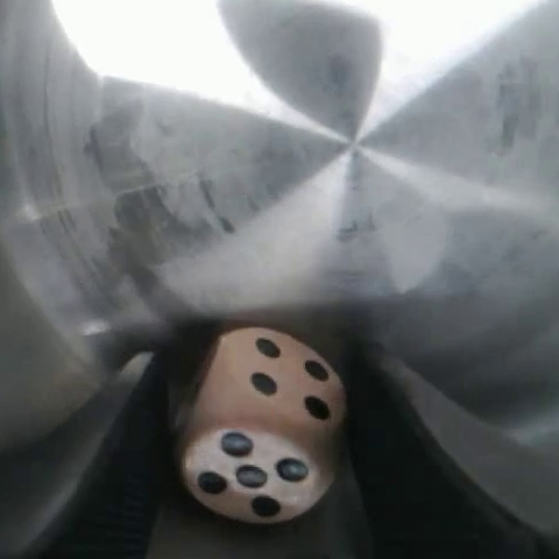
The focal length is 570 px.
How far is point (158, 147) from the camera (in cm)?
11.9
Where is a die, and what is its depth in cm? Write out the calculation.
Pixel: (261, 424)
Edge pixels: (245, 520), (277, 332)
Span in the image = √((277 − 245)² + (520 − 332)²) = 191 px
Actual span ≈ 3.7 cm
Distance = focal length × actual span / span in the image = 570 × 3.7 / 191 = 11.0 cm
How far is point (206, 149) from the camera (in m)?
0.118
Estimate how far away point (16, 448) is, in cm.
11.0
